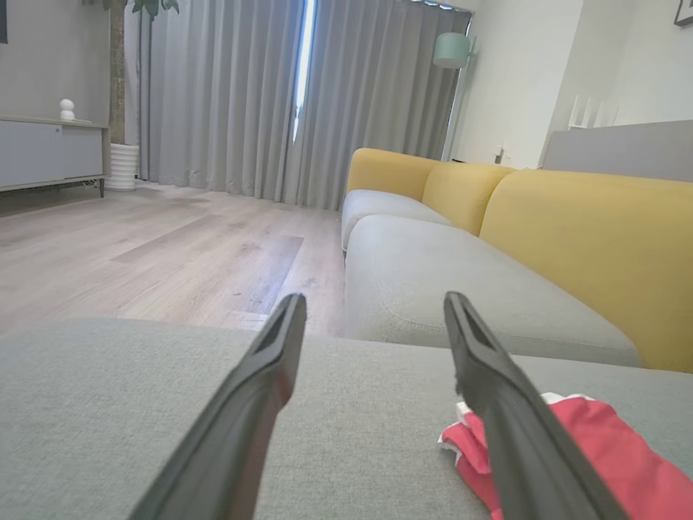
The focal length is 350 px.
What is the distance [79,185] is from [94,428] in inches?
129.39

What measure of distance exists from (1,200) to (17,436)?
2681 mm

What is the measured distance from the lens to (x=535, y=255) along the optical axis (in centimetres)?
115.6

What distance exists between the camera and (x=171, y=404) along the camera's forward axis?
11.33 inches

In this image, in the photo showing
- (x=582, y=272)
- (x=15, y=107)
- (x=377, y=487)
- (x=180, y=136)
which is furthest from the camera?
(x=180, y=136)

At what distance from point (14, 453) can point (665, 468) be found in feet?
1.456

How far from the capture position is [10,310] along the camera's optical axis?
1073 millimetres

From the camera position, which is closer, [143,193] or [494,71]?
[494,71]

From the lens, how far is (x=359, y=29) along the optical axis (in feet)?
10.871

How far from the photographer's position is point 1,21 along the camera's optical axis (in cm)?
191.0

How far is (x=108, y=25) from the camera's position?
2752 millimetres

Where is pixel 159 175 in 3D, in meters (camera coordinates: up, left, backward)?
(0.831, 1.824, -3.612)

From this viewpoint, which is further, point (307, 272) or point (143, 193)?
point (143, 193)

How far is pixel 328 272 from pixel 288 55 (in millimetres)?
2542

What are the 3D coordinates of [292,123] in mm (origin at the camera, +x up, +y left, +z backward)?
(1319, 515, -3524)

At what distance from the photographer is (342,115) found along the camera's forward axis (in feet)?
11.506

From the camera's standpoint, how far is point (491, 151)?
7.802ft

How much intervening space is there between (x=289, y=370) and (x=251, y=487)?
0.089 ft

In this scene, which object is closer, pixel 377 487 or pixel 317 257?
pixel 377 487

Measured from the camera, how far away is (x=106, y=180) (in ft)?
9.282

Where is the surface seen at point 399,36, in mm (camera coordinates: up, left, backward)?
(2092, -498, -3331)

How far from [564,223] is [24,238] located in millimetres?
2188

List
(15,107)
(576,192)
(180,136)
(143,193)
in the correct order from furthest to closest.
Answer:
(180,136), (143,193), (15,107), (576,192)
